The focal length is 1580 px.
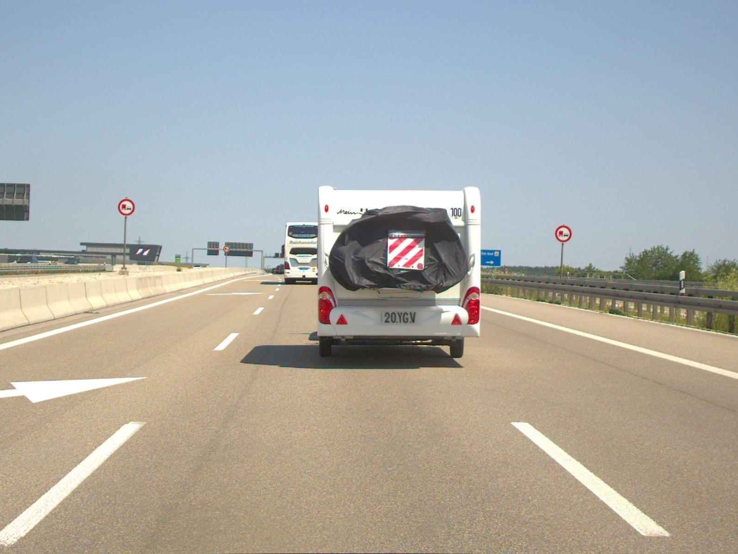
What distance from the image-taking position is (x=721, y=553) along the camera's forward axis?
8302 mm

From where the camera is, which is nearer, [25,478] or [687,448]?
[25,478]

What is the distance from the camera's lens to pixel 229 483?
10624 millimetres

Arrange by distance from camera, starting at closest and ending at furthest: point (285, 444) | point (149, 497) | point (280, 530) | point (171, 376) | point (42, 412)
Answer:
point (280, 530) < point (149, 497) < point (285, 444) < point (42, 412) < point (171, 376)

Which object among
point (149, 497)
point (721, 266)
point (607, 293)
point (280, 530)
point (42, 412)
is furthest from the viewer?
point (607, 293)

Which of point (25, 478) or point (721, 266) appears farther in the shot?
point (721, 266)

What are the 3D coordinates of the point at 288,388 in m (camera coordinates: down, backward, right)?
(1.29, -18.52, -0.94)

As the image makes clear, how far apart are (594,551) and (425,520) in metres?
1.32

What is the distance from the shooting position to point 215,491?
1030 centimetres

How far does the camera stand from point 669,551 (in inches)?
330

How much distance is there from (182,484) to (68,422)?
4072mm

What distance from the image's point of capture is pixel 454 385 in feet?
62.2

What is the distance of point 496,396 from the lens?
1765 cm

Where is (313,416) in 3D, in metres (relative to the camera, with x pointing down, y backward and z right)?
(1.34, -15.22, -0.54)

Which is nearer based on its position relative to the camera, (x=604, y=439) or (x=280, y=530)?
(x=280, y=530)

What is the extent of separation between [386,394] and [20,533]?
30.7 ft

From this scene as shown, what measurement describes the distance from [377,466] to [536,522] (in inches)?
97.6

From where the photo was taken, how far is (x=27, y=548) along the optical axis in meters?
8.23

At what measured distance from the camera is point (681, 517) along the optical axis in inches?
371

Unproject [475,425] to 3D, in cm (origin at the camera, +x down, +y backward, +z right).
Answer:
(135, -1450, 98)

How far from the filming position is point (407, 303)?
2073cm

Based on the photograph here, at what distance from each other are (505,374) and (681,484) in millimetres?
10116

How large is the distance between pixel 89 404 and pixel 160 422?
1800 mm
